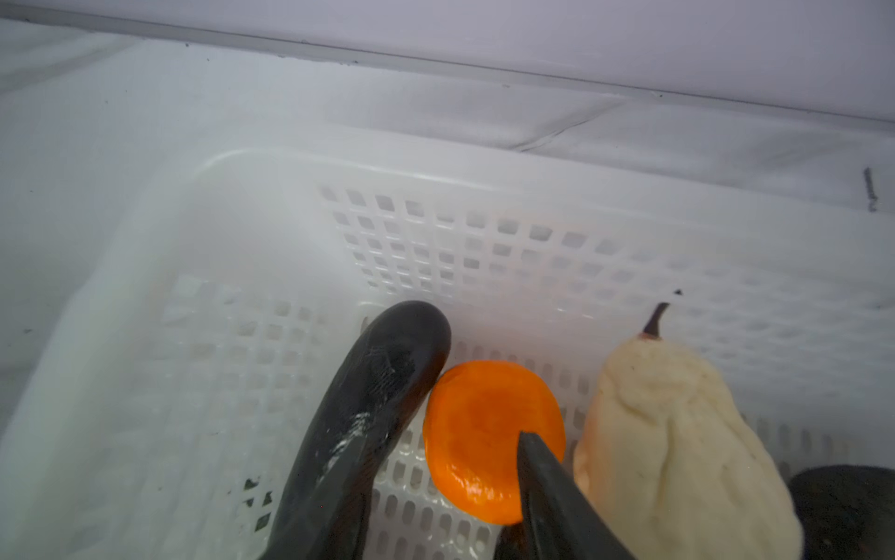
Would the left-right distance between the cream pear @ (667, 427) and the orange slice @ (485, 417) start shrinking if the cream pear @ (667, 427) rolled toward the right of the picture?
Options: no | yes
no
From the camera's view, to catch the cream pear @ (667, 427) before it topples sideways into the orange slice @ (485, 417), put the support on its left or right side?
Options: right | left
left
